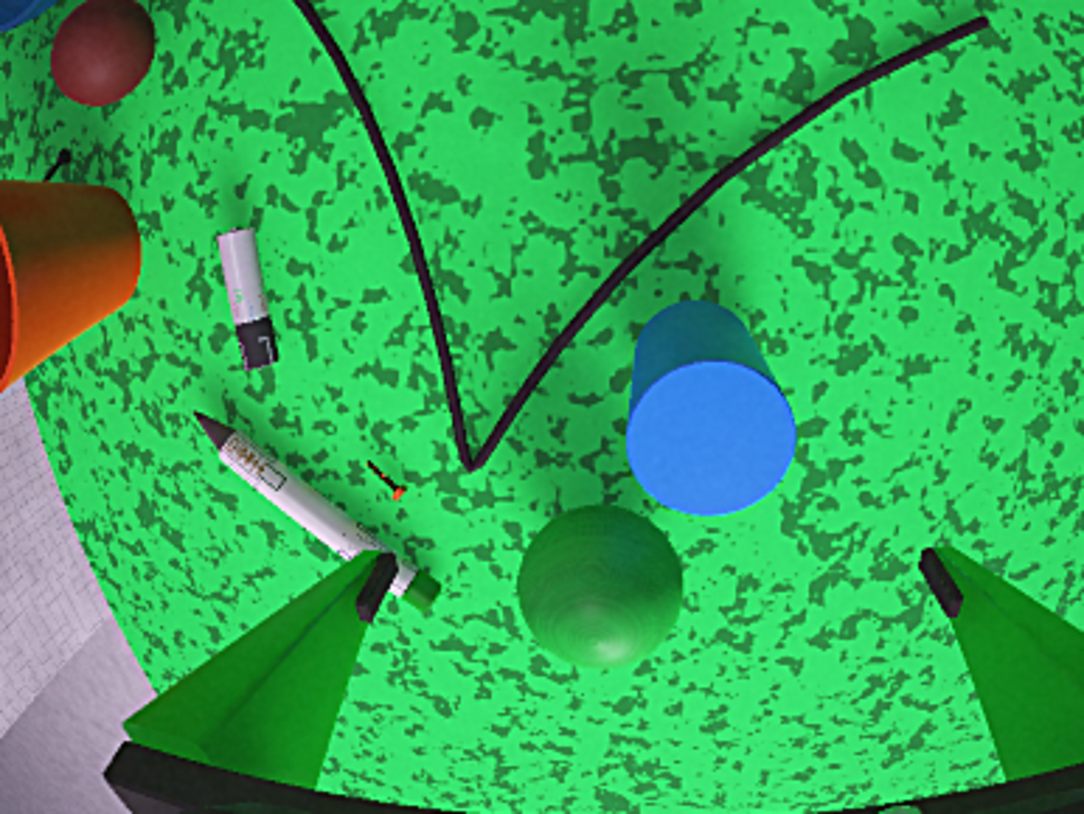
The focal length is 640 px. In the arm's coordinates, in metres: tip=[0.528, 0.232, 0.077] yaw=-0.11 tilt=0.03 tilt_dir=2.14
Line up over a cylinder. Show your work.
Cylinder: at (706, 414)
Where the gripper would land: (659, 432)
Offset right in the picture ≈ 0.011 m
Offset up in the picture ≈ 0.004 m
Picture right, in the arm's axes = (cos(yaw), sin(yaw)) = (cos(-0.11), sin(-0.11)) = (0.994, -0.110)
Picture up, in the arm's axes = (-sin(yaw), cos(yaw)) = (0.110, 0.994)
Move = offset right × picture right + offset up × picture up = 0.011 × (0.994, -0.110) + 0.004 × (0.110, 0.994) = (0.011, 0.003) m
Goal = tip + move = (0.528, 0.232) + (0.011, 0.003) = (0.539, 0.235) m
Length of the move = √(0.011² + 0.003²) = 0.011 m
Lined up before moving (within 0.02 m)? 0.011 < 0.02, so yes
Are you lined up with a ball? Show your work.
Ball: at (599, 588)
Where the gripper would land: (659, 432)
Offset right in the picture ≈ -0.017 m
Offset up in the picture ≈ -0.057 m
Picture right, in the arm's axes = (cos(yaw), sin(yaw)) = (cos(-0.11), sin(-0.11)) = (0.994, -0.110)
Picture up, in the arm's axes = (-sin(yaw), cos(yaw)) = (0.110, 0.994)
Move = offset right × picture right + offset up × picture up = -0.017 × (0.994, -0.110) + (-0.057) × (0.110, 0.994) = (-0.023, -0.055) m
Goal = tip + move = (0.528, 0.232) + (-0.023, -0.055) = (0.505, 0.177) m
Length of the move = √((-0.023)² + (-0.055)²) = 0.060 m
Lined up (within 0.02 m)? 0.060 ≥ 0.02, so no
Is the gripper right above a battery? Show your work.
Battery: at (248, 298)
Where the gripper would land: (659, 432)
Offset right in the picture ≈ -0.142 m
Offset up in the picture ≈ 0.026 m
Picture right, in the arm's axes = (cos(yaw), sin(yaw)) = (cos(-0.11), sin(-0.11)) = (0.994, -0.110)
Picture up, in the arm's axes = (-sin(yaw), cos(yaw)) = (0.110, 0.994)
Move = offset right × picture right + offset up × picture up = -0.142 × (0.994, -0.110) + 0.026 × (0.110, 0.994) = (-0.138, 0.041) m
Goal = tip + move = (0.528, 0.232) + (-0.138, 0.041) = (0.390, 0.273) m
Length of the move = √((-0.138)² + 0.041²) = 0.144 m
Lined up (within 0.02 m)? 0.144 ≥ 0.02, so no
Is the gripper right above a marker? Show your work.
Marker: at (313, 509)
Where the gripper would land: (659, 432)
Offset right in the picture ≈ -0.132 m
Offset up in the picture ≈ -0.057 m
Picture right, in the arm's axes = (cos(yaw), sin(yaw)) = (cos(-0.11), sin(-0.11)) = (0.994, -0.110)
Picture up, in the arm's axes = (-sin(yaw), cos(yaw)) = (0.110, 0.994)
Move = offset right × picture right + offset up × picture up = -0.132 × (0.994, -0.110) + (-0.057) × (0.110, 0.994) = (-0.137, -0.042) m
Goal = tip + move = (0.528, 0.232) + (-0.137, -0.042) = (0.391, 0.190) m
Length of the move = √((-0.137)² + (-0.042)²) = 0.143 m
Lined up (within 0.02 m)? 0.143 ≥ 0.02, so no
